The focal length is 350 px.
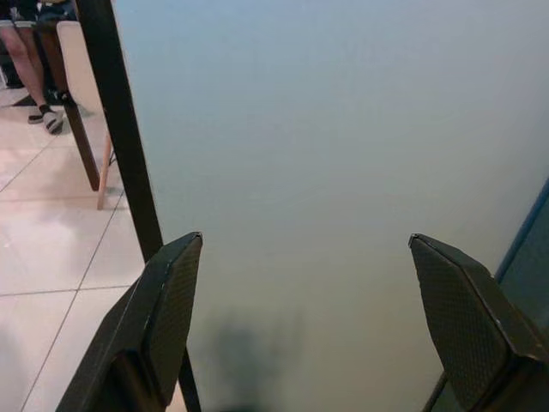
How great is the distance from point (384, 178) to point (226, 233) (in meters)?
0.175

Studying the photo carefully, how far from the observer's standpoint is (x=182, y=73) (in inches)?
10.59

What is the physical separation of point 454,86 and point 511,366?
289mm

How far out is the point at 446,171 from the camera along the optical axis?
0.355m

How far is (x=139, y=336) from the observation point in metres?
0.068

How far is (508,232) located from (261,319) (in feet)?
1.079

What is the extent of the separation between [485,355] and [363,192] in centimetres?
29.7

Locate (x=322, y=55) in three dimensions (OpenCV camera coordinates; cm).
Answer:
(3.8, -11.4, 27.1)

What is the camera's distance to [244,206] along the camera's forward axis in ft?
1.170

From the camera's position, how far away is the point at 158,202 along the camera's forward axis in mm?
342

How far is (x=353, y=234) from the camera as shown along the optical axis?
0.398 metres

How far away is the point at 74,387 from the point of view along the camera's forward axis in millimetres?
61

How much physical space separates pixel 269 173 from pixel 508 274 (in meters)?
0.320

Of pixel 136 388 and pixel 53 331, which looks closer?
pixel 136 388

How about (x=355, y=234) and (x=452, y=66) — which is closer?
(x=452, y=66)

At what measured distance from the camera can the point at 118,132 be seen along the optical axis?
295 mm

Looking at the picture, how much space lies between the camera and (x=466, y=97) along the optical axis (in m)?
0.306

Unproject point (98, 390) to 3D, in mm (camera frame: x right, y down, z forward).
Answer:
(-30, 33, 60)

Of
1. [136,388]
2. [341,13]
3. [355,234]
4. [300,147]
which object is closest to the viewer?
[136,388]

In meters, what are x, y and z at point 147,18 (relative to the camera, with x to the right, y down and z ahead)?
(-0.089, -0.128, 0.243)

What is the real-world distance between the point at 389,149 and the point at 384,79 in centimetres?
7.0

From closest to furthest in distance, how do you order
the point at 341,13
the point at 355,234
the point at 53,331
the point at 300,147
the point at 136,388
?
the point at 136,388, the point at 341,13, the point at 300,147, the point at 355,234, the point at 53,331

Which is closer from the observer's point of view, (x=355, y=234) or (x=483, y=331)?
(x=483, y=331)
